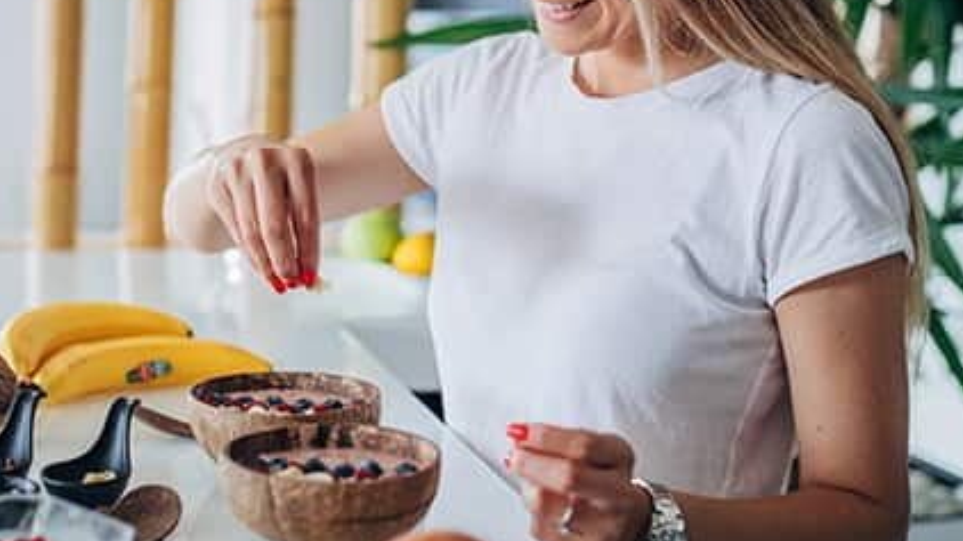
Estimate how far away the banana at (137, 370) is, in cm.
145.1
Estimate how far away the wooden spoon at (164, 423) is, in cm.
125.3
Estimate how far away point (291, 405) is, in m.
1.148
